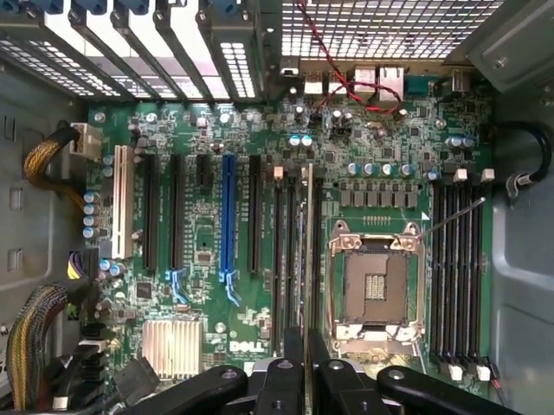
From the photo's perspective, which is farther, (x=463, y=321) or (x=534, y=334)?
(x=463, y=321)

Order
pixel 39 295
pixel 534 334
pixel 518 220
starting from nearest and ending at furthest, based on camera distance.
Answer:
1. pixel 39 295
2. pixel 534 334
3. pixel 518 220

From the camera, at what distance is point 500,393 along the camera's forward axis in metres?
0.25

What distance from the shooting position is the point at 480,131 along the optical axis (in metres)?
0.27

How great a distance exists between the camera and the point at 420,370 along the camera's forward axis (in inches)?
10.45

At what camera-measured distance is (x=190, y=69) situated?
211 millimetres

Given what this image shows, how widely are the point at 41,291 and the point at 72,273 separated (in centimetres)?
4.0

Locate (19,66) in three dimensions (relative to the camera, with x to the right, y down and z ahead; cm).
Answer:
(-15.7, -8.9, 20.6)

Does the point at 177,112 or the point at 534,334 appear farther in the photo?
the point at 177,112

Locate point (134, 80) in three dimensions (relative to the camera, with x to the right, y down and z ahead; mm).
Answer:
(-97, -90, 232)

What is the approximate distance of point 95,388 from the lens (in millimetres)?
260

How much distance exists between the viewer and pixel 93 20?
0.16 m

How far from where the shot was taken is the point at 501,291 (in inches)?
10.07

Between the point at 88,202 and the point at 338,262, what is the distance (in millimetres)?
202

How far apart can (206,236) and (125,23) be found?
0.15 metres

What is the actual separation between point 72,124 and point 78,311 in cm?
13.7

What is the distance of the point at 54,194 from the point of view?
0.805ft
